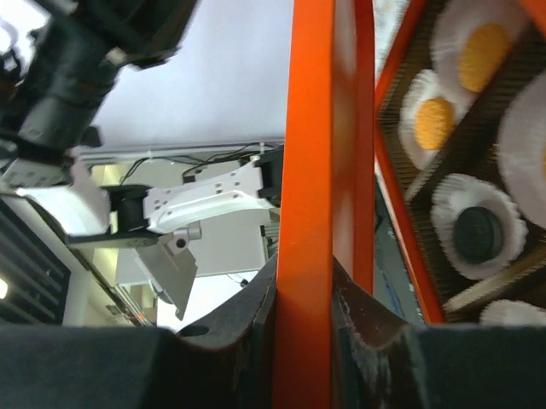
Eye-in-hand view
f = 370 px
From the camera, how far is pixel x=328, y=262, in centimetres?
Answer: 10.2 cm
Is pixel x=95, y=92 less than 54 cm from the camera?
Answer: yes
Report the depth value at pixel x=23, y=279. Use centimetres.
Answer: 342.5 cm
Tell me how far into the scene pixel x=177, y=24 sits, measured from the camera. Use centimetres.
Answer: 28.1 cm
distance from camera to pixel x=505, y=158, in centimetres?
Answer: 24.3 cm
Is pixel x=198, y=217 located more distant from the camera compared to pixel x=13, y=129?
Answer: yes
